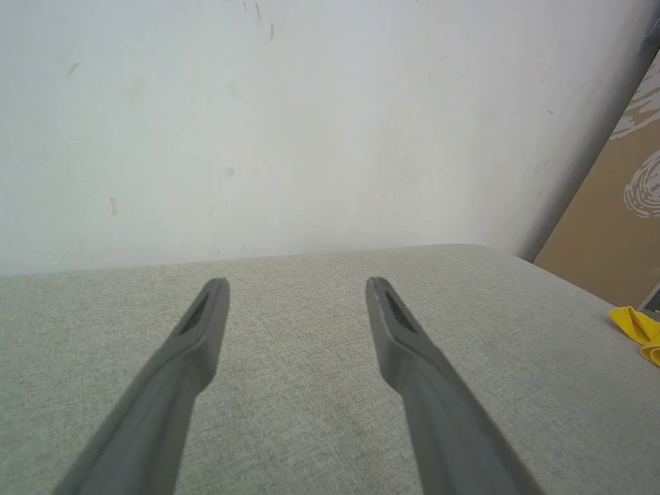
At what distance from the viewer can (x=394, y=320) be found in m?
0.089

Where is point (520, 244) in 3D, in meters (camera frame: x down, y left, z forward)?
(-0.008, -0.526, 0.959)

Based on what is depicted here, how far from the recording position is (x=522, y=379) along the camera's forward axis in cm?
22.1

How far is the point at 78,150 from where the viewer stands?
0.307m

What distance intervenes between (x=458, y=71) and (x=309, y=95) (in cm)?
26.0

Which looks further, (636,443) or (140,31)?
(140,31)

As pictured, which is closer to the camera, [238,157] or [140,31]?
[140,31]

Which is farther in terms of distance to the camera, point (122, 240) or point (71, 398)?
point (122, 240)

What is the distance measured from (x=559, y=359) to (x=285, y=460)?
239 mm

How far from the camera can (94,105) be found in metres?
0.298

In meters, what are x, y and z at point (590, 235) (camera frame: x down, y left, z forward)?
(-0.031, -0.664, 0.880)

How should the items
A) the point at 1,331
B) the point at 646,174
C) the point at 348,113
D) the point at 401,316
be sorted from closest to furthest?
the point at 401,316 < the point at 1,331 < the point at 348,113 < the point at 646,174

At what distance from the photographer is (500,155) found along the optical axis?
0.693 meters

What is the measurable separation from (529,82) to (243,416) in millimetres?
735

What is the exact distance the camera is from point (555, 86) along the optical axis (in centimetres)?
68.2

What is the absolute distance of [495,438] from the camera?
0.060 metres

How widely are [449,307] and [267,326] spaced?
164 millimetres

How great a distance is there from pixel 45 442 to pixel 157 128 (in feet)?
1.008

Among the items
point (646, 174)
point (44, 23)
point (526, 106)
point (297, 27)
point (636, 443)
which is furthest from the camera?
point (646, 174)

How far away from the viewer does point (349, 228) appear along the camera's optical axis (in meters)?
0.559

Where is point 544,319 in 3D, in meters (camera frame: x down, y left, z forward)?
(0.069, -0.205, 0.326)

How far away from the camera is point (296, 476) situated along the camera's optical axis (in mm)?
122

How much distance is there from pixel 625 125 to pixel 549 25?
16.38 inches
